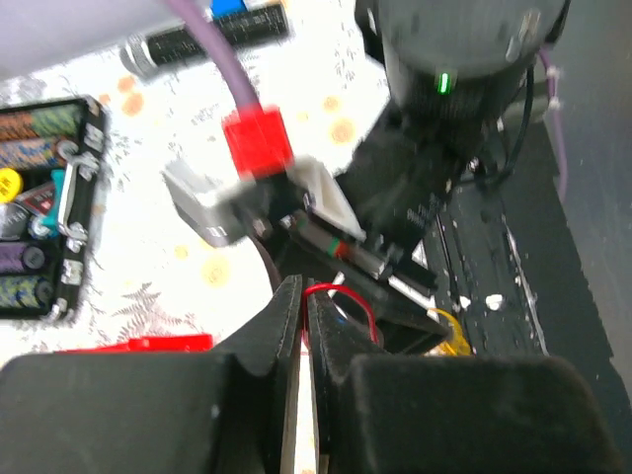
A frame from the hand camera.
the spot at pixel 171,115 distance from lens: 520 mm
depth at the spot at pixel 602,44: 413 mm
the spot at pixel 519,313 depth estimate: 373 mm
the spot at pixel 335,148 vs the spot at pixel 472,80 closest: the spot at pixel 472,80
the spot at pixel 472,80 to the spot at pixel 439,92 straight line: 14 mm
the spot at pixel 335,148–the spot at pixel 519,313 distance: 262 mm
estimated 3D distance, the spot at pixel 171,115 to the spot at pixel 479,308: 448 mm
